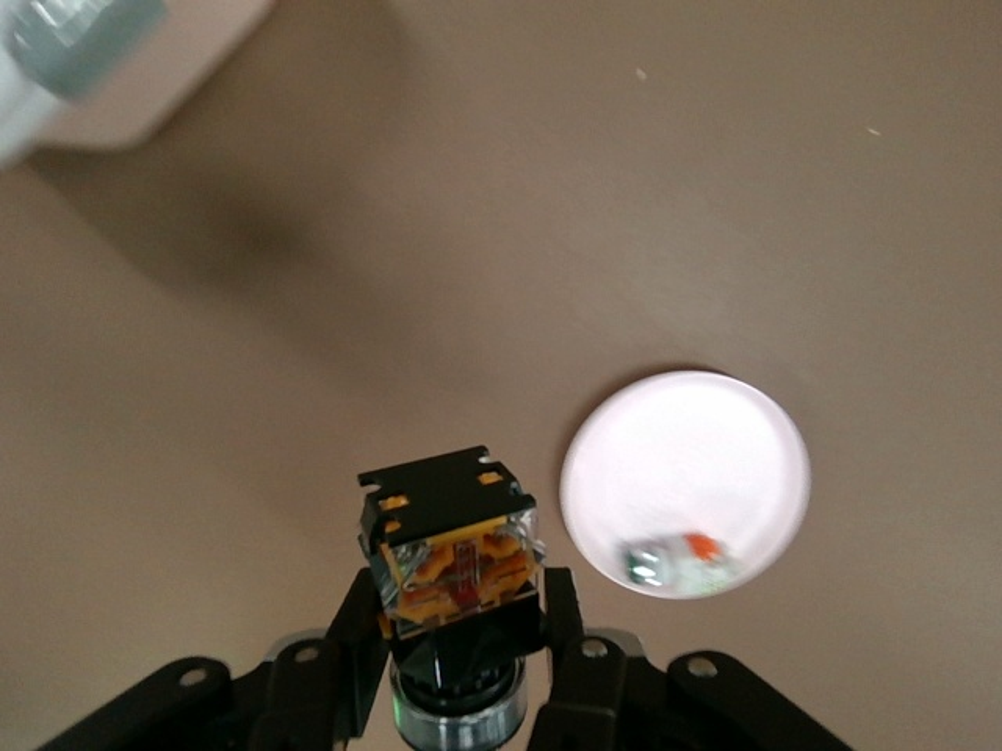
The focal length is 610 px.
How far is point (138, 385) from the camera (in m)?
0.46
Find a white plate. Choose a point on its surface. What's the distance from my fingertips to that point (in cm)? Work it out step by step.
Where the fingertips would meet: pixel (464, 598), depth ≈ 16.4 cm
White plate: pixel (691, 449), depth ≈ 46.6 cm
Ahead = object depth − fingertip depth = 46.6 − 16.4 = 30.2 cm
Right of the fingertips ≈ 15.5 cm
Down from the fingertips ≈ -0.4 cm
Straight-line distance = √(ahead² + right² + down²) = √(30.2² + 15.5² + (-0.4)²) = 33.9 cm
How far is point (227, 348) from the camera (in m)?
0.45
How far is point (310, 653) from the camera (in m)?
0.12
